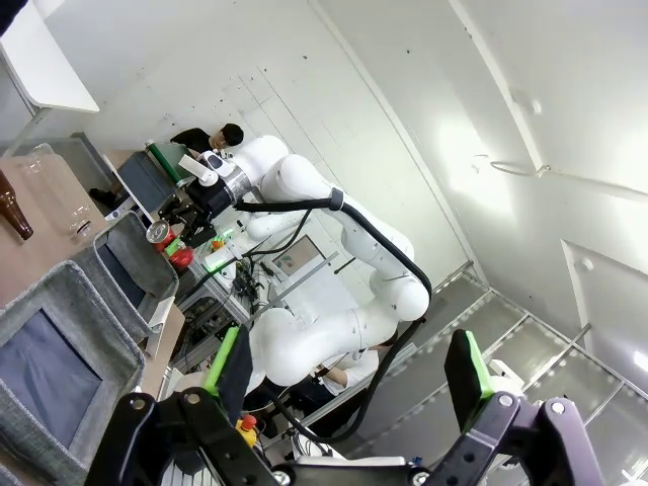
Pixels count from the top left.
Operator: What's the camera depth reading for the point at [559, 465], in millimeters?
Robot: about 63 mm
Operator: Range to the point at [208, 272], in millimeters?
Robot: about 1057 mm
